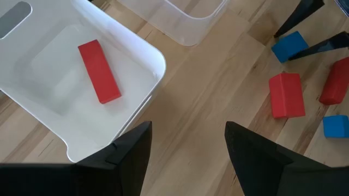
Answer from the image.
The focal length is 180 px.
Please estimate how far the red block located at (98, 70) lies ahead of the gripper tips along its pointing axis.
Approx. 14.9cm.
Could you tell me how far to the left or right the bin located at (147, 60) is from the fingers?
Left by 4.7cm.
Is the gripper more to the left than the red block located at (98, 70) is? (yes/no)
No.
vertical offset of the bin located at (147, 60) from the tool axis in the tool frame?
Up by 2.5cm.
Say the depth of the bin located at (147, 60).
Approx. 22.8cm.
